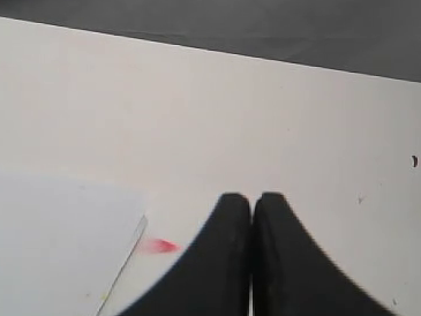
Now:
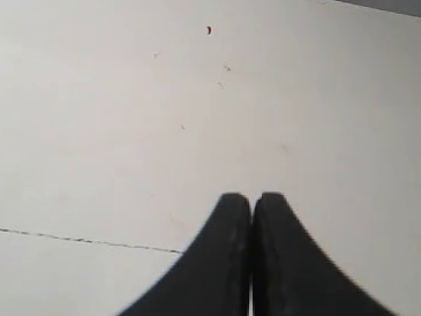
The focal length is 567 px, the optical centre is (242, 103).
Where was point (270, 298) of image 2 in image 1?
on the gripper
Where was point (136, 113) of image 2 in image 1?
hidden
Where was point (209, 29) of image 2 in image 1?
[415, 159]
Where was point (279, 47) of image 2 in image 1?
out of view
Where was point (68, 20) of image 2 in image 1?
[275, 160]
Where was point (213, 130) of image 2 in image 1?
out of view
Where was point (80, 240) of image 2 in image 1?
out of view
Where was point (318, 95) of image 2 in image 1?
out of view
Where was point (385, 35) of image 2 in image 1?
out of view
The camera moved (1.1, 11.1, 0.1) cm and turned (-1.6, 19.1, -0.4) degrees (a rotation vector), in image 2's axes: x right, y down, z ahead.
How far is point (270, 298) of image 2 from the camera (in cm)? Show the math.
Match in image 1: it moves with the camera, so can't triangulate
Estimated depth ≈ 8.0 cm
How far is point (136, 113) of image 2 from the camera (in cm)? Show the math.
Match in image 1: hidden, so can't triangulate
Estimated depth ≈ 41.9 cm
